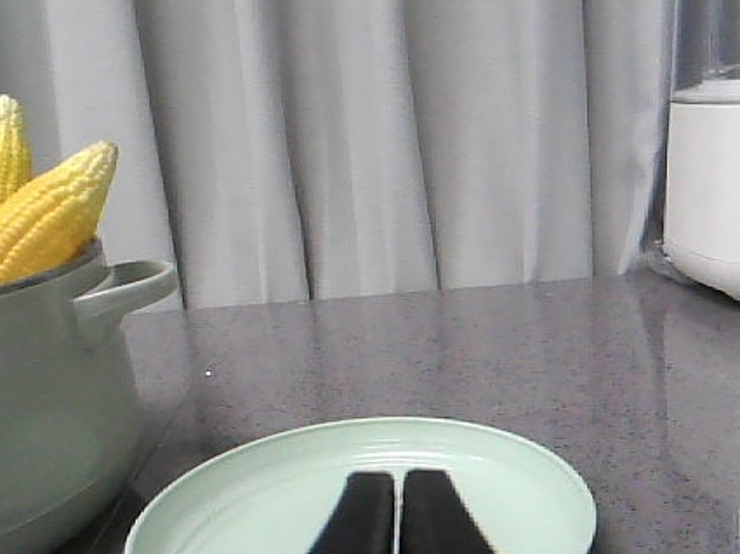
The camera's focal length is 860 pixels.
Prompt: Estimate the camera's range to the mint green plate.
Options: 19.0 centimeters | 9.4 centimeters | 38.4 centimeters | 4.6 centimeters
Response: 38.4 centimeters

Prompt: How far left/right must the TCP travel to sit in line with the mint green plate?
Options: right 8.1 centimeters | left 8.1 centimeters
Response: left 8.1 centimeters

Prompt: Up or down from the gripper's aim in the wrist cam: how far to the mint green plate?
Options: up 16.3 centimeters | down 16.3 centimeters
Response: down 16.3 centimeters

